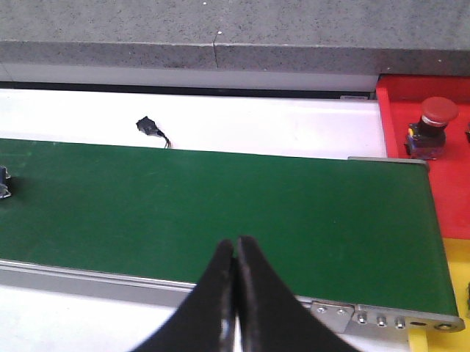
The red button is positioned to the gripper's right.
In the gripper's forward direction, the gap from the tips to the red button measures 0.283 m.
